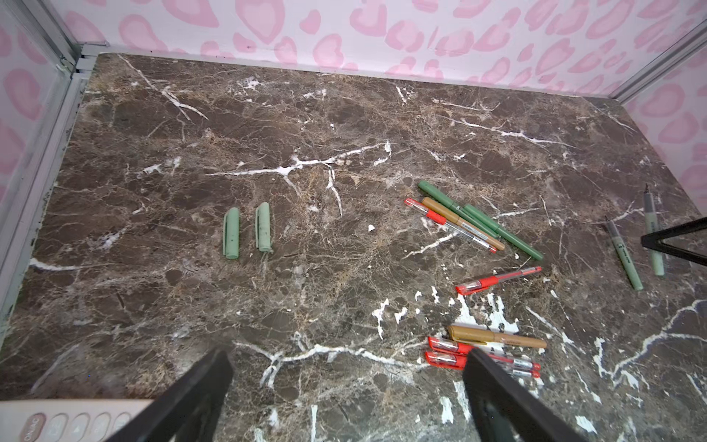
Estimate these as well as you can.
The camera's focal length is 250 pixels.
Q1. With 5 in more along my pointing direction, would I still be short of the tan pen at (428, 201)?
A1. yep

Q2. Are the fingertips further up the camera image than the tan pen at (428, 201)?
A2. nope

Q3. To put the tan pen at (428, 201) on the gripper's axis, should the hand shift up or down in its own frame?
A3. down

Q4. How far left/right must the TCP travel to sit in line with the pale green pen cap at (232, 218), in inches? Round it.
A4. 5 in left

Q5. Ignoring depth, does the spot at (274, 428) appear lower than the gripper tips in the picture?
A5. yep

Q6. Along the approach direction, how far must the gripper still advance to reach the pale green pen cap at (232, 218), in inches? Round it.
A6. approximately 8 in

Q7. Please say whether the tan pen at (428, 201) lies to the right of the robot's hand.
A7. yep

